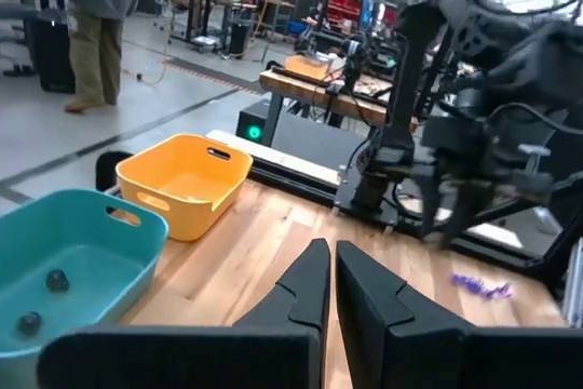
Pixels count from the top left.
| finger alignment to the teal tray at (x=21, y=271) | Left by 31.4 cm, down by 14.6 cm. |
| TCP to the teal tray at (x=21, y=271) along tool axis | 22.4 cm. |
